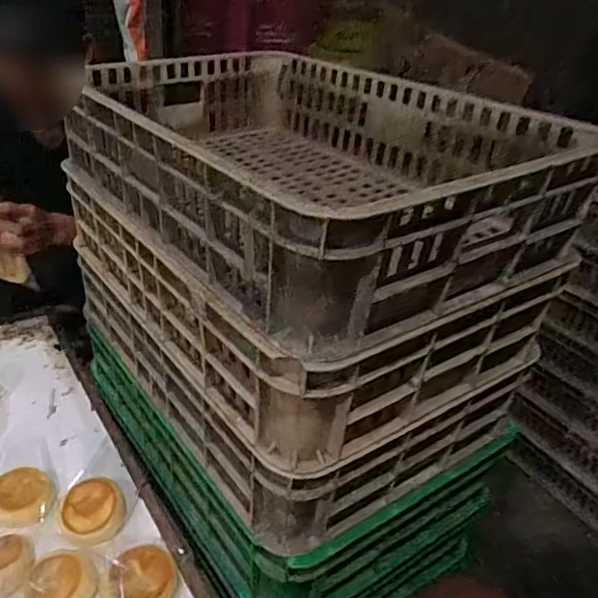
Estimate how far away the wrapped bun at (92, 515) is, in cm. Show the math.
Edges: (58, 512), (127, 512)
Physical size ≈ 10.2 cm
Size in the image = 127 − 58 = 69 px
Focal length ≈ 560 px
Distance = focal length × physical size / size in the image = 560 × 10.2 / 69 = 82.8 cm
